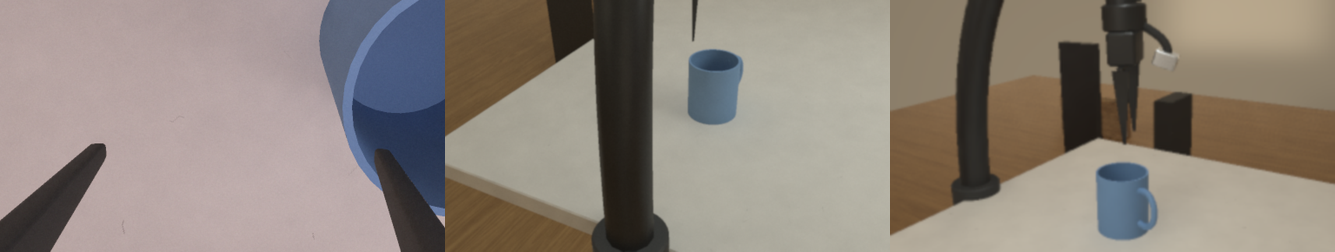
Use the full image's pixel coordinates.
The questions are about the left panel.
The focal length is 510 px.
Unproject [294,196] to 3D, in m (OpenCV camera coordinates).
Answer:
(0.040, 0.038, 0.278)

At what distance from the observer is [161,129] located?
0.889 ft

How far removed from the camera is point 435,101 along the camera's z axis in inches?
9.68

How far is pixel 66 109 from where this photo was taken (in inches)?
10.71

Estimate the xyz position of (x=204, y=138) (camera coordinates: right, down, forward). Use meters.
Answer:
(-0.009, 0.007, 0.270)

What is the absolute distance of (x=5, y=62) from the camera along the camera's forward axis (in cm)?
26.6

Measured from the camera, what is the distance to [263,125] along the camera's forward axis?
0.26m

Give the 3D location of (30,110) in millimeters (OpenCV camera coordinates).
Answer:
(-99, -8, 274)

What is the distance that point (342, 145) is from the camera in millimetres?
264

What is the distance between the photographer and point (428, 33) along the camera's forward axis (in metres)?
0.23

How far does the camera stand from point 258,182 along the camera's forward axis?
277 mm

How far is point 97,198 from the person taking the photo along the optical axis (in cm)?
29.1
